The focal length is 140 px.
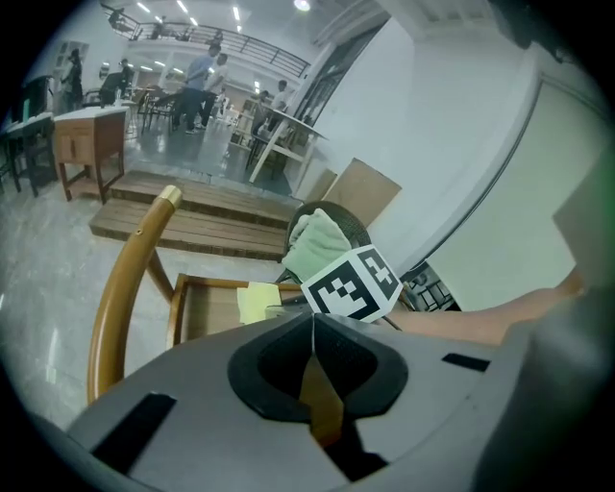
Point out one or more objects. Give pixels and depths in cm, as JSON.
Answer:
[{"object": "cloth", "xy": [255, 303], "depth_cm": 22.4}]

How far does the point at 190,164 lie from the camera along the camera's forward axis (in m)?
1.096

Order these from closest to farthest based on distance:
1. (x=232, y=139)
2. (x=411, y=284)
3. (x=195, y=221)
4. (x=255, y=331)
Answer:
1. (x=255, y=331)
2. (x=195, y=221)
3. (x=411, y=284)
4. (x=232, y=139)

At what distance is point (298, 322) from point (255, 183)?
161.5 centimetres

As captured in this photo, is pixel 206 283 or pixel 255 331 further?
pixel 206 283

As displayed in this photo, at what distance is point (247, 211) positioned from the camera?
116.9cm

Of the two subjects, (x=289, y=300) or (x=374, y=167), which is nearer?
(x=289, y=300)

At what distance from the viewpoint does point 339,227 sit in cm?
92.7

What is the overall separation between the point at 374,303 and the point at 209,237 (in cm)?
111.8

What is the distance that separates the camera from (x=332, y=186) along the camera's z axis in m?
1.376

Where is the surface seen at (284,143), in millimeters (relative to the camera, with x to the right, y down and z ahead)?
(-398, -1506, 1912)

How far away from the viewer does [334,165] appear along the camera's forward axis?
4.658ft

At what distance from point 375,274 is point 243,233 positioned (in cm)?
115.5

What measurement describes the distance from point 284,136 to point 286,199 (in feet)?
4.006

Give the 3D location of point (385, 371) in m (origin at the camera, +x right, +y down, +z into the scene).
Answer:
(0.029, 0.049, 0.042)

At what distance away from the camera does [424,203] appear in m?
0.678

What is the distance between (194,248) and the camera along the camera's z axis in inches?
33.01

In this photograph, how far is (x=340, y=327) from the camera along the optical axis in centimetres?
8.0
